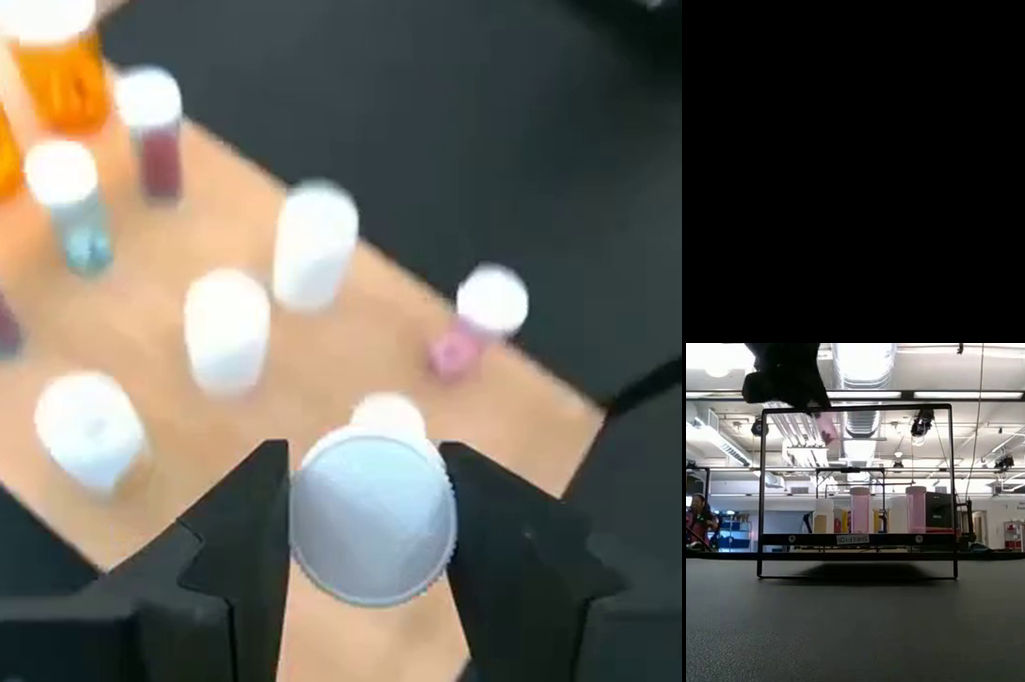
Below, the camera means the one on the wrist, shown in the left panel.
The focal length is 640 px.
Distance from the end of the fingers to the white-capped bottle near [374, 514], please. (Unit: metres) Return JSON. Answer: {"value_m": 0.018}
